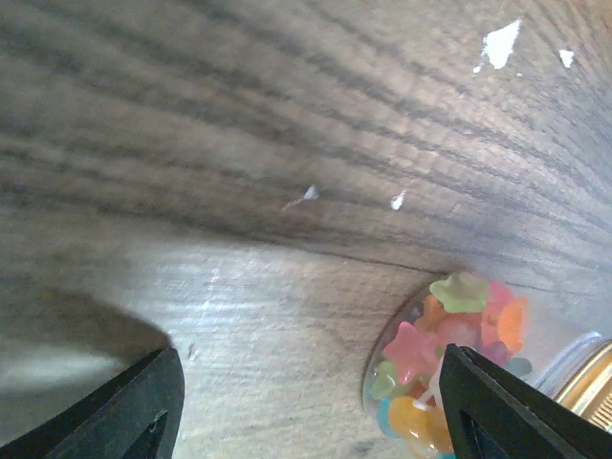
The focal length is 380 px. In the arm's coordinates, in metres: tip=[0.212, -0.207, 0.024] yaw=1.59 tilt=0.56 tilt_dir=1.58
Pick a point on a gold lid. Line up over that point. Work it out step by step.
Gold lid: pixel (585, 396)
Going straight down, the gripper lands at: (274, 324)
Error right in the image ~ 0.074 m
Error up in the image ~ -0.021 m
Image right, in the arm's axes = (cos(yaw), sin(yaw)) = (cos(1.59), sin(1.59)) = (-0.019, 1.000)
Image up, in the arm's axes = (-sin(yaw), cos(yaw)) = (-1.000, -0.019)
Move = error right * image right + error up * image up = 0.074 * (-0.019, 1.000) + (-0.021) * (-1.000, -0.019) = (0.020, 0.074) m
Goal = tip + move = (0.212, -0.207) + (0.020, 0.074) = (0.232, -0.133) m
Distance to move = sqrt(0.020**2 + 0.074**2) = 0.077 m
Lined up to begin with (within 0.02 m)? 0.077 >= 0.02, so no
